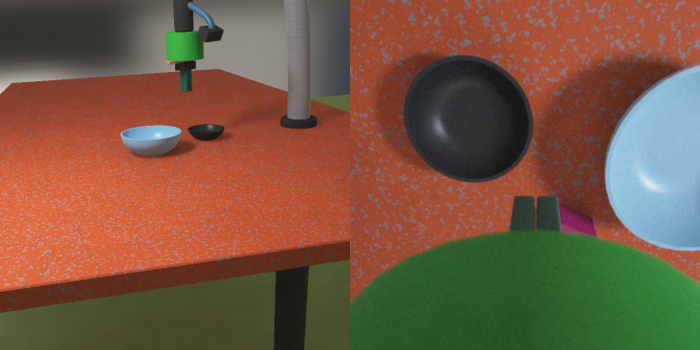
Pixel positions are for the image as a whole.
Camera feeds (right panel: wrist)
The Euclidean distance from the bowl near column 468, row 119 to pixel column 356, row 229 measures 14.9 cm.
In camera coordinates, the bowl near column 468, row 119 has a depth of 22.8 cm.
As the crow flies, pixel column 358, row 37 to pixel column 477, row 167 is 11.9 cm.
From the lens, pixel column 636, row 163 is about 23.4 cm away.
